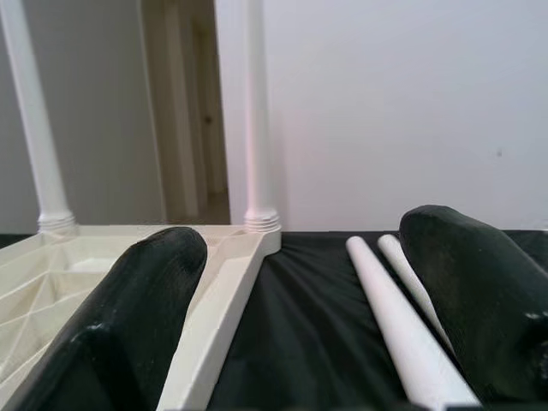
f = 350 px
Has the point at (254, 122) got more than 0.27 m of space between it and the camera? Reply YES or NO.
YES

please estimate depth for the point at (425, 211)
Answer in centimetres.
approximately 9.2 cm

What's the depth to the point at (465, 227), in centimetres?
approximately 7.7 cm

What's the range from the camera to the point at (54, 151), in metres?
approximately 0.549 m

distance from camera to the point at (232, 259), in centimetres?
approximately 48.2 cm

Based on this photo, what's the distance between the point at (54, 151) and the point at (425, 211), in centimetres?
approximately 60.4 cm

